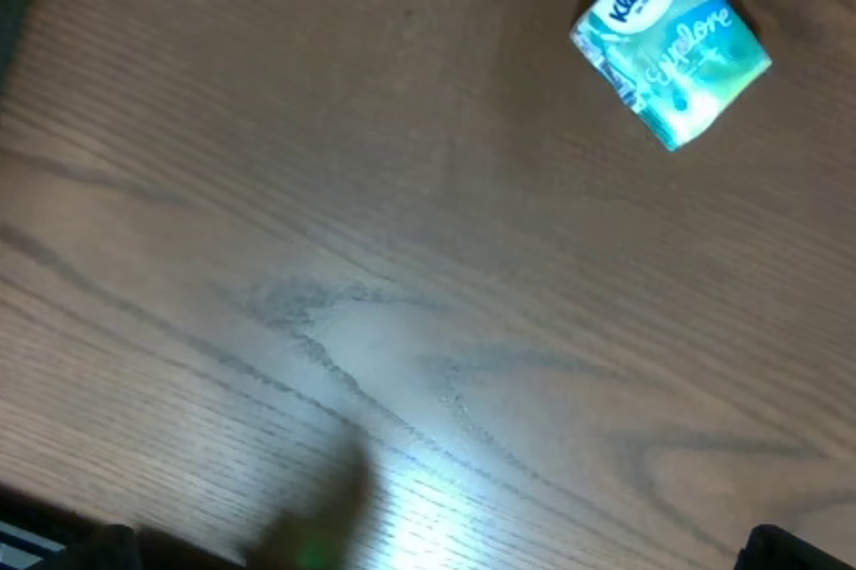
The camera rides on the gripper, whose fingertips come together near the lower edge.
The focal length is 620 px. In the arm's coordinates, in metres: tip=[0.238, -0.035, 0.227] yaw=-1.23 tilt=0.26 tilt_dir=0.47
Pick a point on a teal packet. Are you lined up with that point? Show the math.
Teal packet: pixel (677, 54)
Where the gripper would land: (445, 318)
Gap right in the picture: about 0.099 m
Gap up in the picture: about 0.125 m
Picture right, in the arm's axes = (cos(yaw), sin(yaw)) = (cos(-1.23), sin(-1.23)) = (0.334, -0.942)
Picture up, in the arm's axes = (-sin(yaw), cos(yaw)) = (0.942, 0.334)
Move = gap right * picture right + gap up * picture up = 0.099 * (0.334, -0.942) + 0.125 * (0.942, 0.334) = (0.151, -0.052) m
New position = tip + move = (0.238, -0.035) + (0.151, -0.052) = (0.389, -0.087) m
Distance to move = sqrt(0.151^2 + (-0.052)^2) = 0.160 m
Lined up (within 0.02 m)? 0.160 >= 0.02, so no
